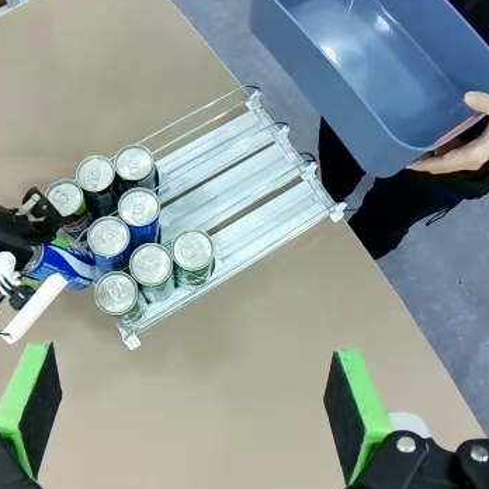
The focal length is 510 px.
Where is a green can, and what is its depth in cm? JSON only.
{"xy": [193, 246], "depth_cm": 60.1}
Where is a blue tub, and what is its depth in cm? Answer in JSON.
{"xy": [377, 49], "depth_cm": 57.8}
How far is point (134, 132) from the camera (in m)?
0.808
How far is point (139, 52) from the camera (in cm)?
86.1
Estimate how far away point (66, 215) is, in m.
0.629
